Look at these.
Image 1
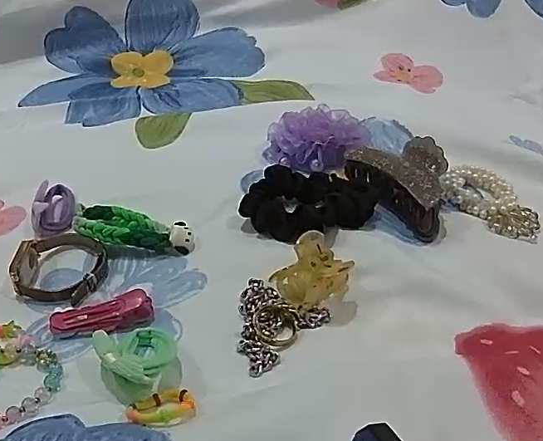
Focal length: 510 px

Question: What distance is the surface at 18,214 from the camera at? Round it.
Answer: The surface at 18,214 sits about 37 centimetres away.

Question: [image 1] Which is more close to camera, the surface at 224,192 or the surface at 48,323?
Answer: The surface at 48,323 is nearer.

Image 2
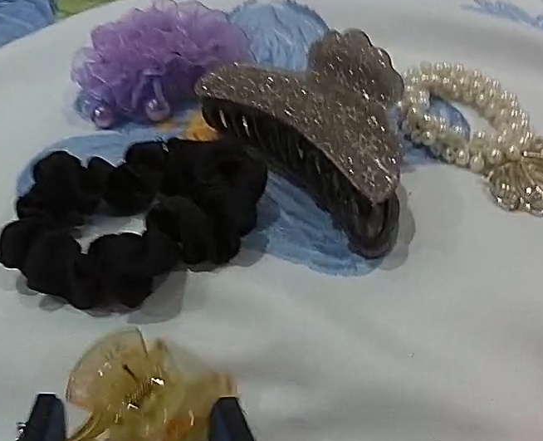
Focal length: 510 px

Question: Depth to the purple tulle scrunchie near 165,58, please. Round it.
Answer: 21 centimetres from the camera.

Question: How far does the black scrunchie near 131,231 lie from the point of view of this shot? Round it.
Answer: Looks like 15 centimetres.

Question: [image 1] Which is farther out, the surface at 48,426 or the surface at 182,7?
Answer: I think the surface at 182,7.

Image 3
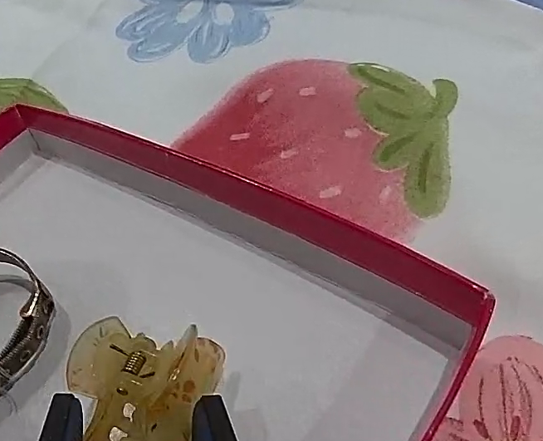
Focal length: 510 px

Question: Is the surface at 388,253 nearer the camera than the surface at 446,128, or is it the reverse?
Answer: Going with the surface at 388,253.

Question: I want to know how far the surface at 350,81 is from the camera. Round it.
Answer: About 20 centimetres from the camera.

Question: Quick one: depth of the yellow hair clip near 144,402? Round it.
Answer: The camera is 11 centimetres from the yellow hair clip near 144,402.

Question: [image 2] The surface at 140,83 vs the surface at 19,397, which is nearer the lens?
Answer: That would be the surface at 19,397.

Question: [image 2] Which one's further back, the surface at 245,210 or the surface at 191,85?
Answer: Looks like the surface at 191,85.

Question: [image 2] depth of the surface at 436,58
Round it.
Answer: It's about 24 centimetres away.

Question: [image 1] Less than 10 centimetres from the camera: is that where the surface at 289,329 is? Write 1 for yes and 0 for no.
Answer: 0

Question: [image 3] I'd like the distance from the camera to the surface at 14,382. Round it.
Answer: 14 centimetres.

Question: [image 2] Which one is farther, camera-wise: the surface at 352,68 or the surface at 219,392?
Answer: It would be the surface at 352,68.

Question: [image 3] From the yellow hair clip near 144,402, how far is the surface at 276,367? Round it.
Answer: That's roughly 4 centimetres.

